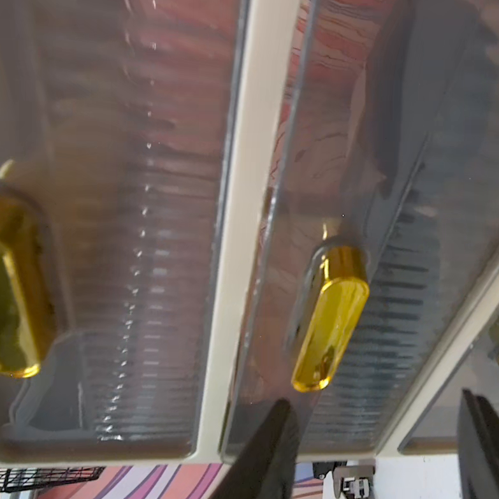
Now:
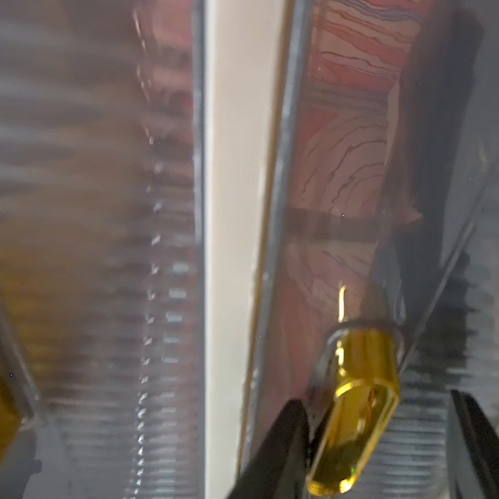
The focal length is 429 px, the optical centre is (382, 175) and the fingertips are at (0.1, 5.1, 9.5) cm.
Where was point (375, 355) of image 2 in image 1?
[350, 264]
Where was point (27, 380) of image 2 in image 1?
[66, 294]
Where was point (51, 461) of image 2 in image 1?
[69, 377]
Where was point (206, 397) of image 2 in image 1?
[214, 308]
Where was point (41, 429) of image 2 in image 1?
[69, 342]
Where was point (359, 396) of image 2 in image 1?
[338, 295]
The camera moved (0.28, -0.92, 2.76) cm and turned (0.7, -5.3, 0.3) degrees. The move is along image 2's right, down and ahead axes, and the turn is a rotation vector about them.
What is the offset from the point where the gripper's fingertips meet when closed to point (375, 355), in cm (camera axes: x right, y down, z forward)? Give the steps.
Same point in image 1: (350, 264)
Lens distortion: small
Corrected for the turn = (350, 264) rotated by (-0.7, 5.3, -0.3) degrees = (390, 269)
Disparity in y = 269 − 355 = -86 px
Pixels from centre = 269 − 175 = 94 px
Depth = (focal length × move down − pixels from centre × move ahead) ÷ disparity = (429 × (-0.92) − 94 × 2.76) ÷ (-86) = (-394.68 − 259.44) ÷ (-86) = -654.12 ÷ (-86) = 7.6 cm
Right of the camera ≈ -0.1 cm
Down from the camera ≈ 3.0 cm
From the fingertips = (right, down, depth) − fingertips = (-0.1, 3.0, 7.6) − (0.1, 5.1, 9.5) = (-0.2, -2.1, -1.9) cm
Would the fingertips close on that exact spot? no
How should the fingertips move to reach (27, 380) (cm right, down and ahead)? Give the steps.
Same point in image 1: (66, 294)
Lens distortion: small
Corrected for the turn = (66, 294) rotated by (-0.7, 5.3, -0.3) degrees = (123, 294)
Disparity in x = 123 − 27 = 96 px
Pixels from centre = 123 − 382 = -259 px
Depth = (focal length × move right − pixels from centre × move ahead) ÷ disparity = (429 × 0.28 − (-259) × 2.76) ÷ 96 = (120.12 − (-714.84)) ÷ 96 = 834.96 ÷ 96 = 8.7 cm
Right of the camera ≈ -7.2 cm
Down from the camera ≈ 3.9 cm
From the fingertips = (right, down, depth) − fingertips = (-7.2, 3.9, 8.7) − (0.1, 5.1, 9.5) = (-7.3, -1.2, -0.8) cm
Would the fingertips close on that exact spot? no
